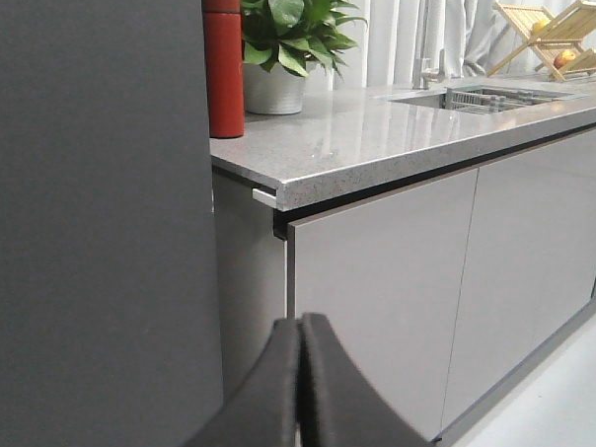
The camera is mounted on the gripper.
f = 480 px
the potted plant at column 277, row 47 distance to camera: 40.5 in
farther item, the spot at column 302, row 245 vs the red bottle at column 221, row 62: The red bottle at column 221, row 62
the spot at column 144, row 132 camera range: 19.5 in
distance from the red bottle at column 221, row 62 to the potted plant at column 277, row 47: 8.7 in
